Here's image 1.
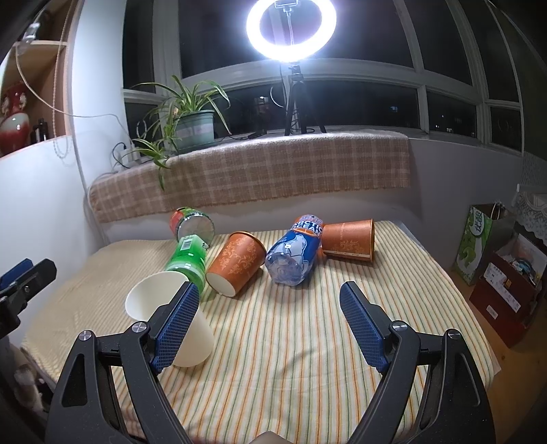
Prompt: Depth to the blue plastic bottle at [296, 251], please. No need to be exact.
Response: About 283 millimeters.

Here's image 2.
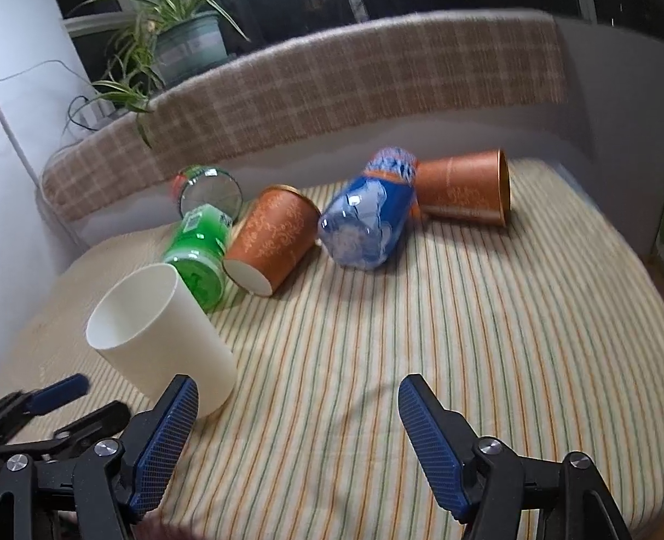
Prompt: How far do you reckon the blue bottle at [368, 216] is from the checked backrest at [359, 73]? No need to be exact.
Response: About 237 millimeters, straight-line.

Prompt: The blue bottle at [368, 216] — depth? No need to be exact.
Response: About 258 millimeters.

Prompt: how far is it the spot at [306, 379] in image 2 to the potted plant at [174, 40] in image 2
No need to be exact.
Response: Just about 574 millimeters.

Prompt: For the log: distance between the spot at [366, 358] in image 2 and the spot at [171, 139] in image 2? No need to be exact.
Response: Around 432 millimeters, point to point.

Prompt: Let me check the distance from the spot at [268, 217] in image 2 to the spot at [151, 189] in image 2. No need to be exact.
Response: That's roughly 350 millimeters.

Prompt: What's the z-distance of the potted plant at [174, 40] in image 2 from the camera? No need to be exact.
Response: Approximately 434 millimeters.

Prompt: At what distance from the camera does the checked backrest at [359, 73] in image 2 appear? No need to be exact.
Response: Estimated at 374 millimeters.

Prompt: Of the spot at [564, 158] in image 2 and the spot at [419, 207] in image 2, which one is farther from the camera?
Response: The spot at [564, 158] in image 2 is farther.

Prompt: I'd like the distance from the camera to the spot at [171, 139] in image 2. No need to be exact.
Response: 444 millimeters or so.

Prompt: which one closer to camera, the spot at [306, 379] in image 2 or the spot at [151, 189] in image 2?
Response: The spot at [306, 379] in image 2 is closer to the camera.

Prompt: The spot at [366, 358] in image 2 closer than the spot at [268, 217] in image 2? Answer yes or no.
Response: Yes

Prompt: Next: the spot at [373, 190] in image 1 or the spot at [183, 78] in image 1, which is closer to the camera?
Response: Closer: the spot at [373, 190] in image 1

